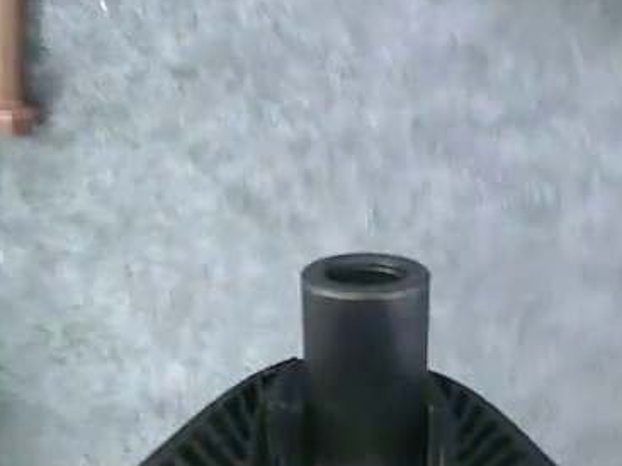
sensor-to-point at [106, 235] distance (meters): 0.253
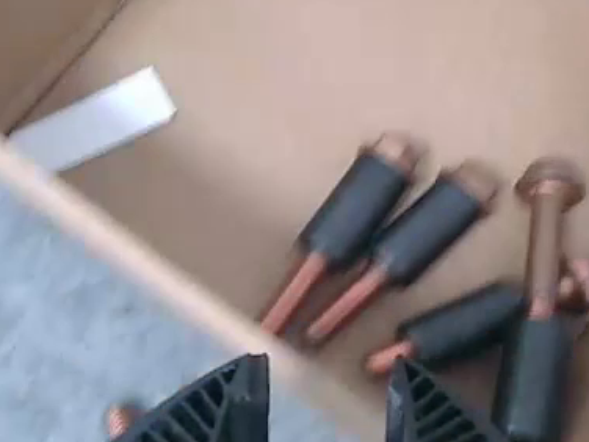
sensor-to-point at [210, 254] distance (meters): 0.220
